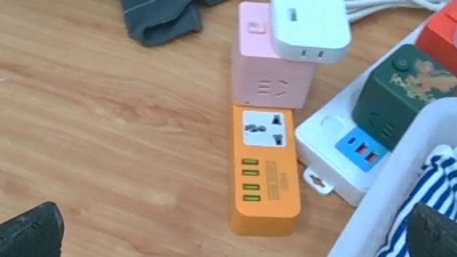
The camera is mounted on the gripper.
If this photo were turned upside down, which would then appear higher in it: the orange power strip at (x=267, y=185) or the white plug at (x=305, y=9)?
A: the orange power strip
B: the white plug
A
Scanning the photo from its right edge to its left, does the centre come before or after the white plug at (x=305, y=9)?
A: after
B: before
A
